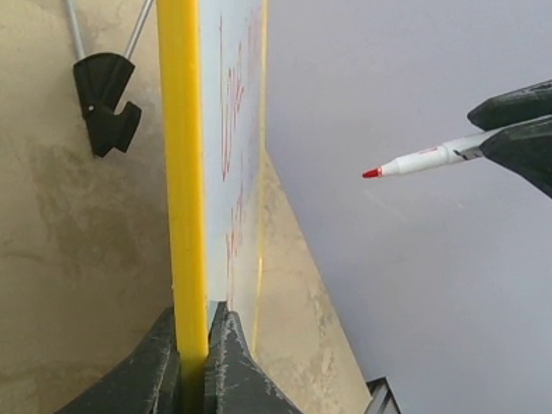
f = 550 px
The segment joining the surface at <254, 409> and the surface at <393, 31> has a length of 62.2 cm.
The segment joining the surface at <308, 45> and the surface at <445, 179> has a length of 22.8 cm.
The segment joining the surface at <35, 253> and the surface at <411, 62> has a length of 49.9 cm.
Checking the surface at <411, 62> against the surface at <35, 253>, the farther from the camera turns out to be the surface at <411, 62>.
